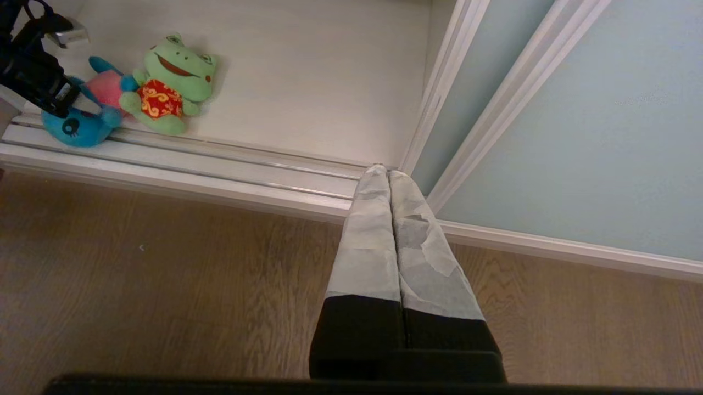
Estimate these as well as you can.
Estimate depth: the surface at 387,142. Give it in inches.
Its depth is about 29.2 inches.
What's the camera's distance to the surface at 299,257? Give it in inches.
That's 28.9 inches.
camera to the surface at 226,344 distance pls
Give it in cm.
Roughly 66.7 centimeters.
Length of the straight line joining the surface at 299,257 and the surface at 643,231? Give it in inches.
Best guess: 24.4 inches.
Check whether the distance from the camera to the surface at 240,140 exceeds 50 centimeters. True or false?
true
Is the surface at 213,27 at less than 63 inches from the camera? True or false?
true
